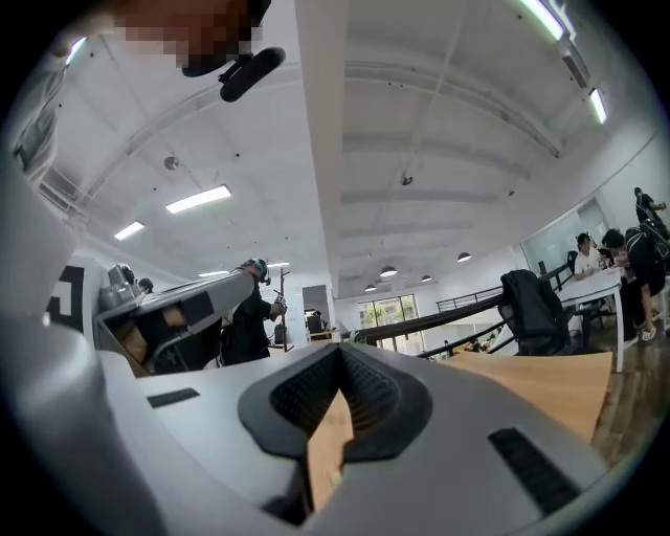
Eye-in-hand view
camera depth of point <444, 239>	5.6 meters.
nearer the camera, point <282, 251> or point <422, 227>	Point <422, 227>.
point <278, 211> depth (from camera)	3.6 meters.
